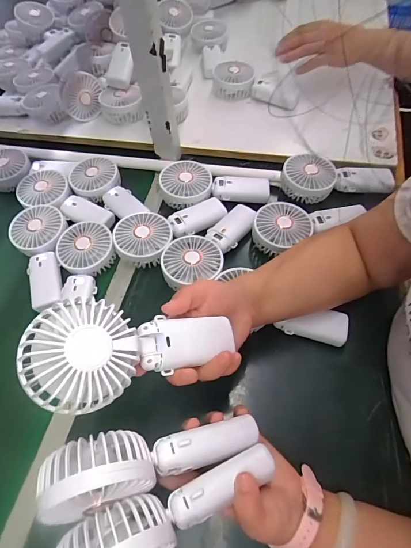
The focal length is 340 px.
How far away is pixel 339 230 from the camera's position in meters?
0.458

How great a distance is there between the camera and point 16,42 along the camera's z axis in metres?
0.855

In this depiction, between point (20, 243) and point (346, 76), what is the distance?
653 millimetres

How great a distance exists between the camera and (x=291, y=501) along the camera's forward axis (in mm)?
314

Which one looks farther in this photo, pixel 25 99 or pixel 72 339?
pixel 25 99

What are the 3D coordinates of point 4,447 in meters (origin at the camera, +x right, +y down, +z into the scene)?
(-0.296, 0.256, 0.506)

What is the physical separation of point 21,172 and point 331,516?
68.6cm

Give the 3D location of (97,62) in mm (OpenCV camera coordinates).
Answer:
(-213, -418, 679)

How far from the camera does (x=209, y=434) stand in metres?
0.303

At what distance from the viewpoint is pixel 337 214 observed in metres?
0.527

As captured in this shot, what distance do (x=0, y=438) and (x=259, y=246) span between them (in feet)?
1.582

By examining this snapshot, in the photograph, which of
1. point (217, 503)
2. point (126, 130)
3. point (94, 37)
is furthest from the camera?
point (94, 37)

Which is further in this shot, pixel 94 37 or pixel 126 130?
pixel 94 37

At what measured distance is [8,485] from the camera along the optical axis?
0.485m

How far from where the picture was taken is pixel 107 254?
51.8cm

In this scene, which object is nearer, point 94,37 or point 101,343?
point 101,343

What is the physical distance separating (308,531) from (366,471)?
0.115 m

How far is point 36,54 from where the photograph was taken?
2.548 feet

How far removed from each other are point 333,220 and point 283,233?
0.081 metres

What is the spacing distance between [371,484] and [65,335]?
355 millimetres

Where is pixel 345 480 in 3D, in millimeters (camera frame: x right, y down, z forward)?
(155, 230, 381)

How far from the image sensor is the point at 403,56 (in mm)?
635

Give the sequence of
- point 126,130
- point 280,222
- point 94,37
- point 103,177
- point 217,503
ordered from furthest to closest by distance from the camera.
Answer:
point 94,37, point 126,130, point 103,177, point 280,222, point 217,503
